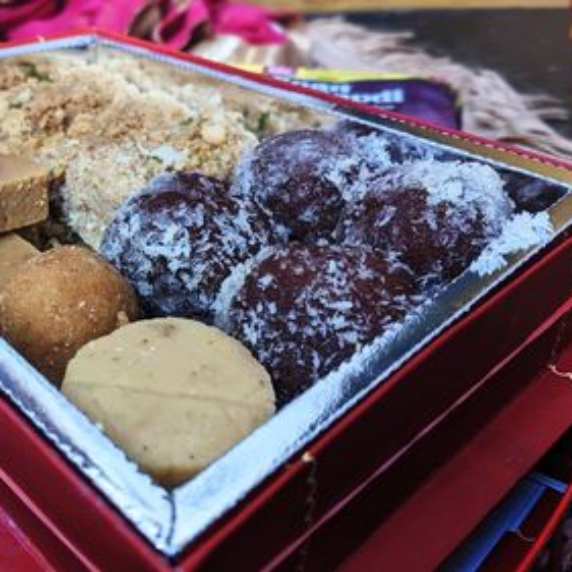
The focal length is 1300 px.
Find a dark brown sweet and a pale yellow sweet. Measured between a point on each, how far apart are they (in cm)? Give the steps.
Dark brown sweet: pixel (314, 308), depth ≈ 28.7 cm
Pale yellow sweet: pixel (169, 393), depth ≈ 26.1 cm
Offset in the image plane ≈ 3.6 cm
Depth offset = 28.7 − 26.1 = 2.6 cm
Distance = √(offset in the image plane² + depth offset²) = √(3.6² + 2.6²) = 4.4 cm
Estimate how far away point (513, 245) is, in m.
0.296
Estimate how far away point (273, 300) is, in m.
0.293
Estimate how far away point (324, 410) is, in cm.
24.5
